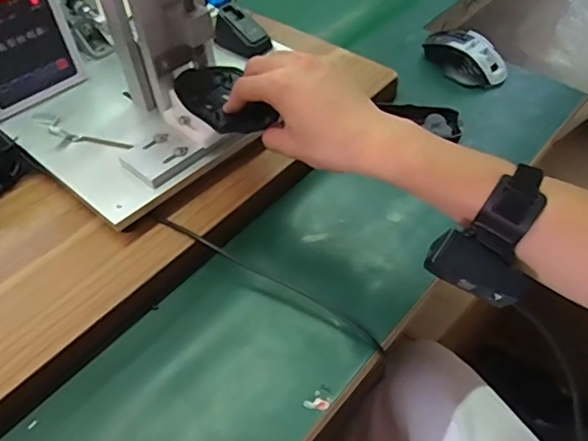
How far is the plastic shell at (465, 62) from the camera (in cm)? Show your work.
Endpoints: (437, 32), (497, 86)
True size ≈ 10.4 cm
Apparent size = √((497 − 437)² + (86 − 32)²) = 81 px
Focal length ≈ 530 px
Distance = focal length × true size / apparent size = 530 × 10.4 / 81 = 68.0 cm
